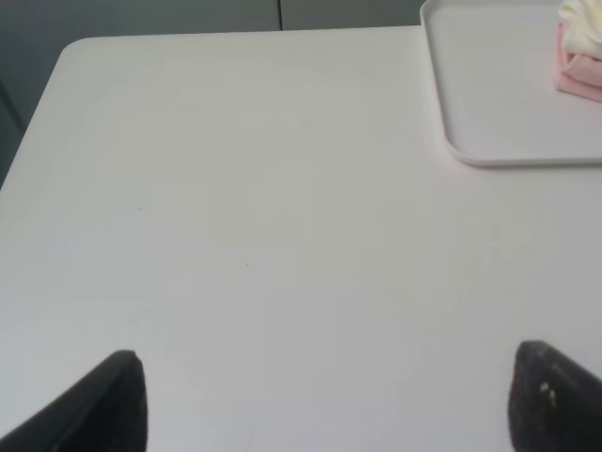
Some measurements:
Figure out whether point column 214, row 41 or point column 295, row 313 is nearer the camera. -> point column 295, row 313
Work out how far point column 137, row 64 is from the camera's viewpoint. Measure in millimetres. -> about 596 mm
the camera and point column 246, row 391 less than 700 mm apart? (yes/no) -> yes
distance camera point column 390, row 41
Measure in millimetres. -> about 611 mm
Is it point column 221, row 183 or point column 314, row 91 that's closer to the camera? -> point column 221, row 183
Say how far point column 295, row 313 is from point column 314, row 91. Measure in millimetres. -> about 250 mm
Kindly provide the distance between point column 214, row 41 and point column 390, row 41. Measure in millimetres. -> about 188 mm
